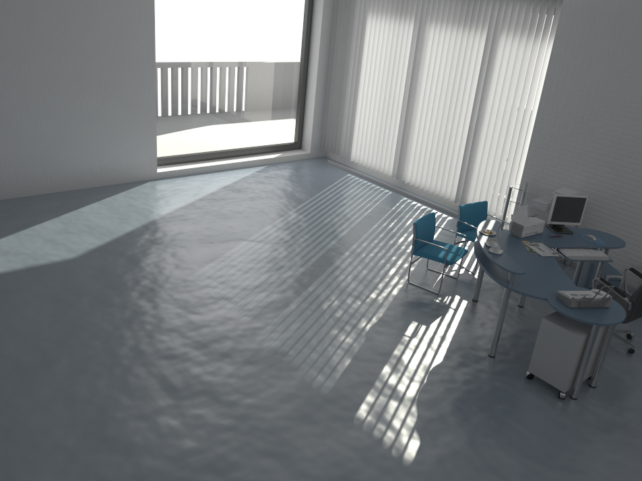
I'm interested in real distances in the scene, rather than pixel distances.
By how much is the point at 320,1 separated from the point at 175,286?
607cm

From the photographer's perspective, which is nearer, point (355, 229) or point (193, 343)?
point (193, 343)

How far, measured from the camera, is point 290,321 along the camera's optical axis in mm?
5678

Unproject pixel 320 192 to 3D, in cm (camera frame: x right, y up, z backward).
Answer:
(-1, 74, -923)

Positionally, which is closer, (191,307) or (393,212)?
(191,307)

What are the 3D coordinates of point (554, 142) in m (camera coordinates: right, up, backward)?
(2.91, 1.23, -7.43)

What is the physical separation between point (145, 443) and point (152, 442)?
1.9 inches

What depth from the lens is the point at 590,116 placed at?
703cm

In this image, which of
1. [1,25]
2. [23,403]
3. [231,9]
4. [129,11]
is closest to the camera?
[23,403]

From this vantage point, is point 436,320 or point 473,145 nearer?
point 436,320

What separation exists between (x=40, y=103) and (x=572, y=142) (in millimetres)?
6694

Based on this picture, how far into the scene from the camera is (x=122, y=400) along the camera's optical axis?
4446 millimetres

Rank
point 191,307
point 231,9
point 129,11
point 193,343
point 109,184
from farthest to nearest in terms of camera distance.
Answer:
point 231,9, point 109,184, point 129,11, point 191,307, point 193,343

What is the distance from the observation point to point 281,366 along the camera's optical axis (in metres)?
5.02

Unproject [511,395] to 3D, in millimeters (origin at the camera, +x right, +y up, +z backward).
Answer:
(1573, -1284, -4939)

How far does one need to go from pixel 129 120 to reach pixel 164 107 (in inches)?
30.7

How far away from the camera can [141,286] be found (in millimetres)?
6029

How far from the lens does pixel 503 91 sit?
7919mm

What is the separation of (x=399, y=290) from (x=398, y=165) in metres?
3.58

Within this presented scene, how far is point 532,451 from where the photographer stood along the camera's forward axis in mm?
4355

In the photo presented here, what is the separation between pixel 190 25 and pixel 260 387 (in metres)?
6.23

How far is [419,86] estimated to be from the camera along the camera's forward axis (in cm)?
907

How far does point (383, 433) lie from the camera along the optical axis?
438 cm
